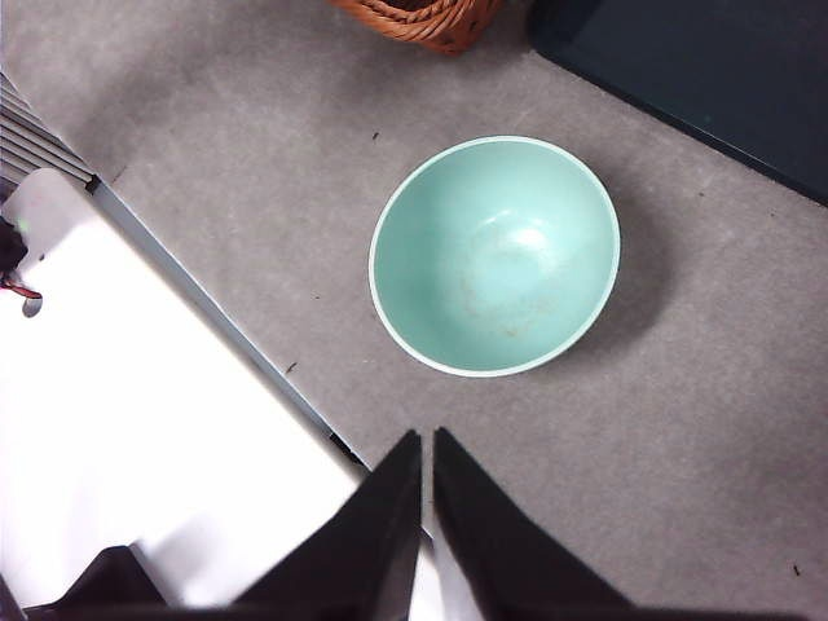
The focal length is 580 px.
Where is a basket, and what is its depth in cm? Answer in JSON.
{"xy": [446, 26], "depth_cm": 31.4}
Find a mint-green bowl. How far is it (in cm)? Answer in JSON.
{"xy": [496, 246], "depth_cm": 33.0}
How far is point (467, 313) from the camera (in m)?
0.325
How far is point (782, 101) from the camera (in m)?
0.299
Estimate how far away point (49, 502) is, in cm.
38.6
